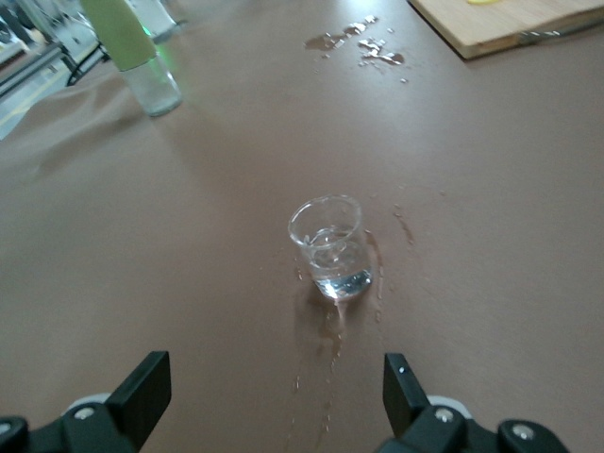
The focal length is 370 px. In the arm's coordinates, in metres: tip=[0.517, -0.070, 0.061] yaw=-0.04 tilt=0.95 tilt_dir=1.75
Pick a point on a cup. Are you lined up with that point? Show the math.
Cup: pixel (326, 226)
Where the gripper would land, going straight down: (320, 412)
Error right in the picture ≈ 0.013 m
Error up in the picture ≈ 0.147 m
Picture right, in the arm's axes = (cos(yaw), sin(yaw)) = (cos(-0.04), sin(-0.04)) = (0.999, -0.040)
Picture up, in the arm's axes = (-sin(yaw), cos(yaw)) = (0.040, 0.999)
Move = error right × picture right + error up × picture up = 0.013 × (0.999, -0.040) + 0.147 × (0.040, 0.999) = (0.019, 0.146) m
New position = tip + move = (0.517, -0.070) + (0.019, 0.146) = (0.536, 0.076) m
Length of the move = √(0.019² + 0.146²) = 0.147 m
Lined up (within 0.02 m)? 0.147 ≥ 0.02, so no
